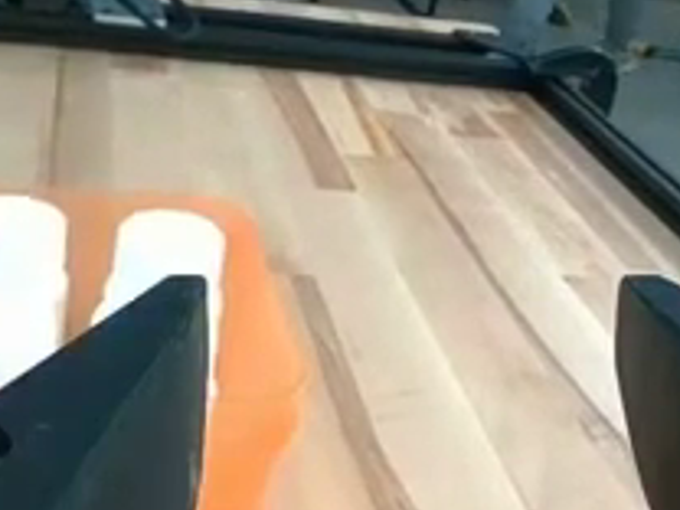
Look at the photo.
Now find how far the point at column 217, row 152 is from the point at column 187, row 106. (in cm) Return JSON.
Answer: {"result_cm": 7.0}
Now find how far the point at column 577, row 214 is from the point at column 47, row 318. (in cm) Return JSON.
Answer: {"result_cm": 39.3}
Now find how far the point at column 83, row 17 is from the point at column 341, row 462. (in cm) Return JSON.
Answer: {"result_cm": 46.1}
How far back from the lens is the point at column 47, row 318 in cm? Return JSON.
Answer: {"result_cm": 30.1}
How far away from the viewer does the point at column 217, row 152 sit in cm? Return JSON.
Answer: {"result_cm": 61.2}
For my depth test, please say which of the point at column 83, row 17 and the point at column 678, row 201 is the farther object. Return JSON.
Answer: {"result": "point at column 83, row 17"}
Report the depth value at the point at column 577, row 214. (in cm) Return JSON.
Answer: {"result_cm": 62.4}
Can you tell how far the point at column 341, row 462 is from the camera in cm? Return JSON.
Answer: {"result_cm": 38.4}
